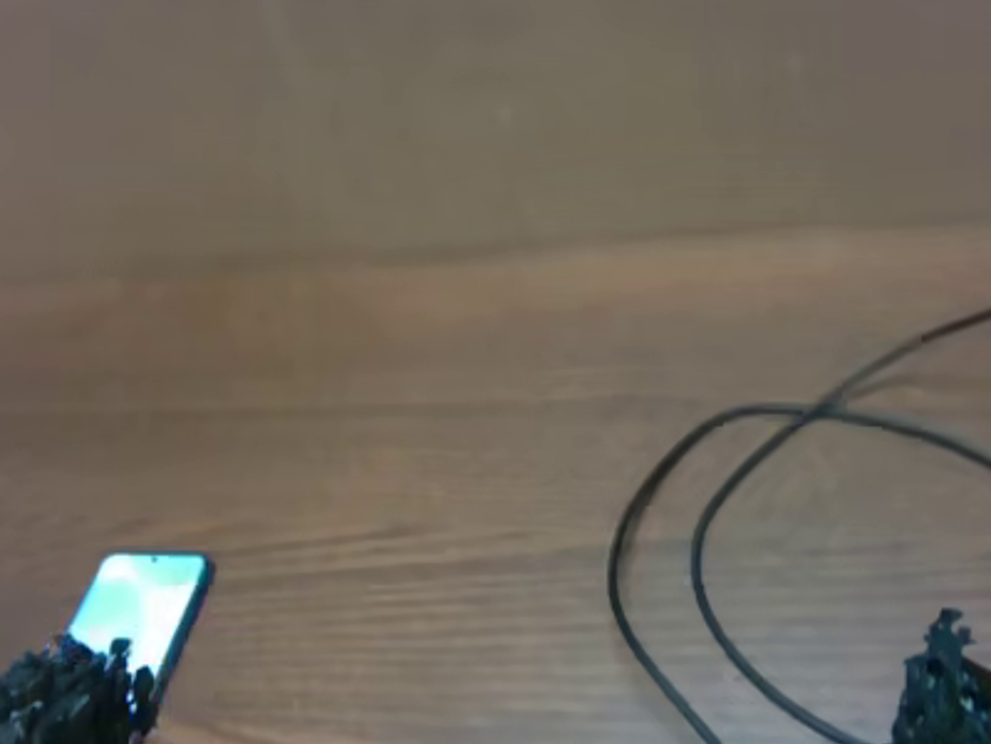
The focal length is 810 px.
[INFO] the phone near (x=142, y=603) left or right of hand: left
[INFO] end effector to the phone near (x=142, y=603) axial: 295 mm
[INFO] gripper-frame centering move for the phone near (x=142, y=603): 218 mm to the left, 230 mm down
